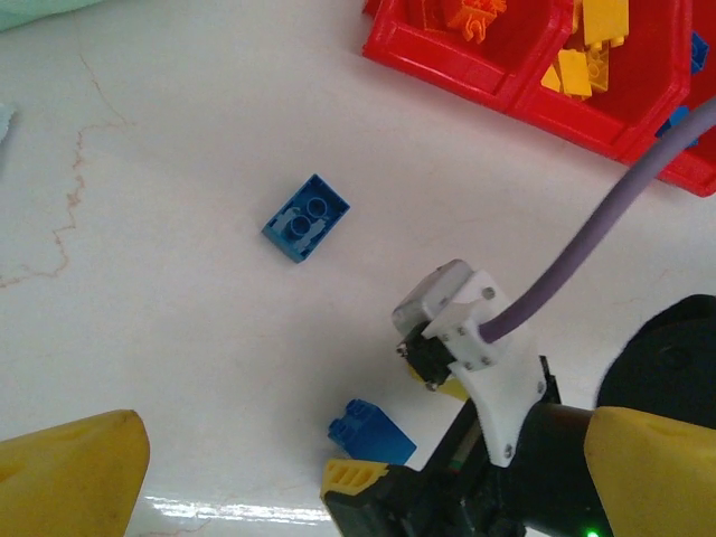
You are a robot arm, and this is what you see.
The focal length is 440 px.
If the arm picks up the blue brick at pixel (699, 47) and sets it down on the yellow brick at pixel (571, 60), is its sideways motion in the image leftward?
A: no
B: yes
B
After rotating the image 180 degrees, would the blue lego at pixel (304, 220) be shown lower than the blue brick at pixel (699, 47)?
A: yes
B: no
B
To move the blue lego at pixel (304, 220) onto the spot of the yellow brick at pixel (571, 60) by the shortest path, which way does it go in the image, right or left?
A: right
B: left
A
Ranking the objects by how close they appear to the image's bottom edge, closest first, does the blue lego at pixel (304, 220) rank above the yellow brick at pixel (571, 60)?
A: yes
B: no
A
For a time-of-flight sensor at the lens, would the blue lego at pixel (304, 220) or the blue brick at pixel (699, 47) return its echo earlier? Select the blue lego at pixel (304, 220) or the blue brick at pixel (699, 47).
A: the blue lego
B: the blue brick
A
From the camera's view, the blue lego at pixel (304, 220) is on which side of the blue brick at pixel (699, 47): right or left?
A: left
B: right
A
